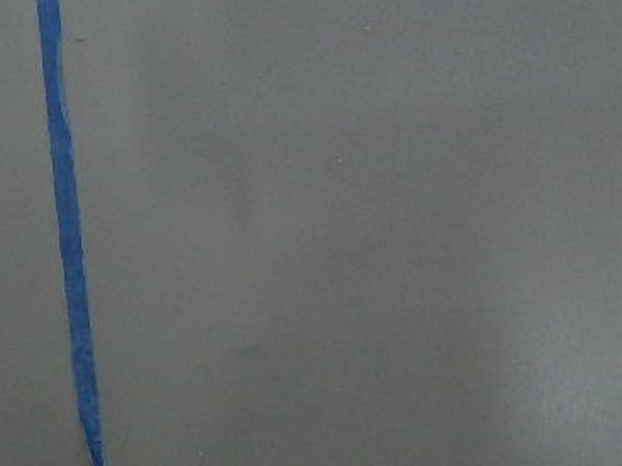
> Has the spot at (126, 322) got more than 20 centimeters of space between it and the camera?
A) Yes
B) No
A
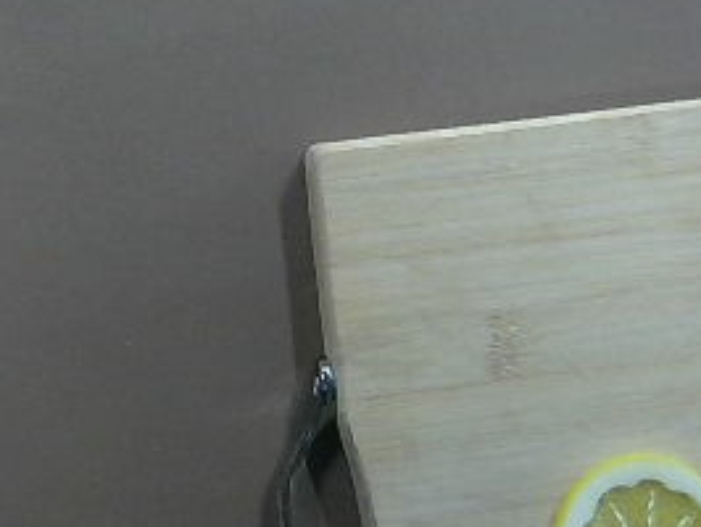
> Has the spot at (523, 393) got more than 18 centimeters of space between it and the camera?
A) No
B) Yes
B
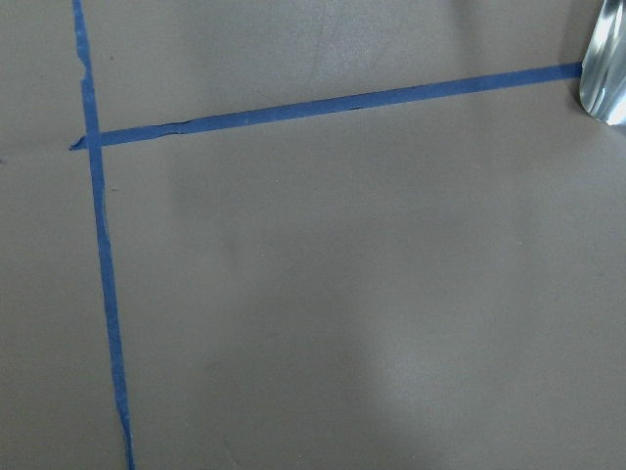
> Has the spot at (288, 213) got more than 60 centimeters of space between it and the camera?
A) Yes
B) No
B
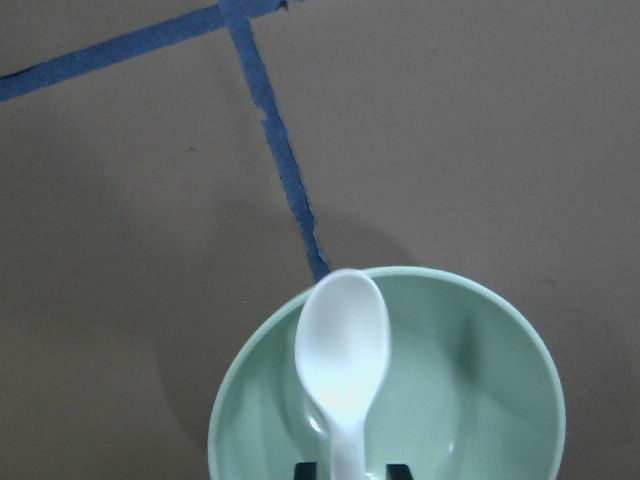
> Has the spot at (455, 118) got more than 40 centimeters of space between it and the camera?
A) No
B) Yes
A
